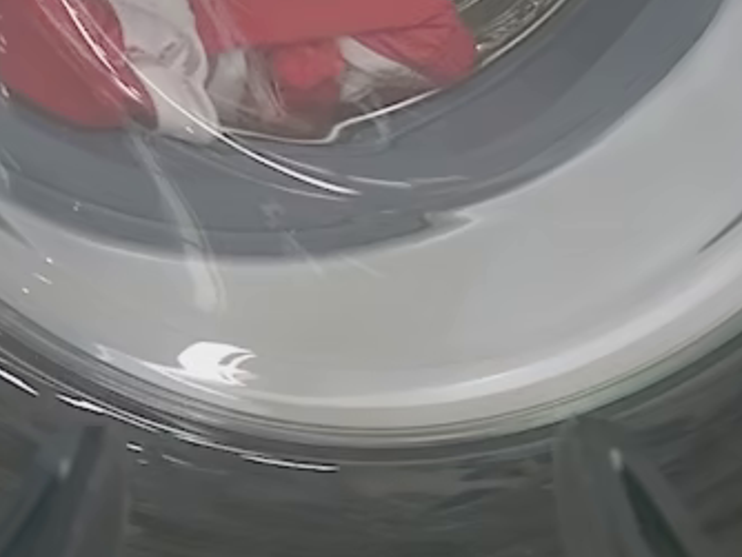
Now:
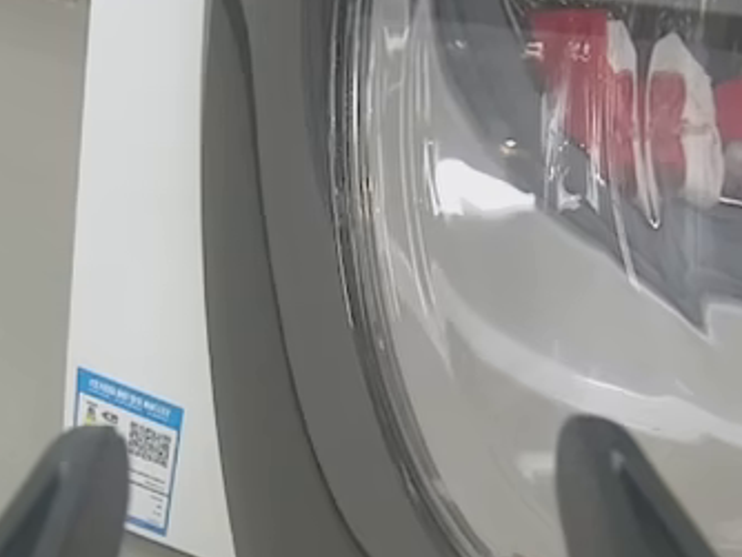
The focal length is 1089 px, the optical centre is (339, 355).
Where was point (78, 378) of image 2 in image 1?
out of view
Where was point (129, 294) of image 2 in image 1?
out of view
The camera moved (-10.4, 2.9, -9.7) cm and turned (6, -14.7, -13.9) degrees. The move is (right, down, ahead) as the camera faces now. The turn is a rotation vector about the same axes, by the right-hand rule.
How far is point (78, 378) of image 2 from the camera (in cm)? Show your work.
In image 1: out of view, so can't triangulate
Depth by eye ≈ 57.4 cm
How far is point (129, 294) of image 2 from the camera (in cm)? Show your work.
In image 1: out of view, so can't triangulate
Depth by eye ≈ 53.9 cm
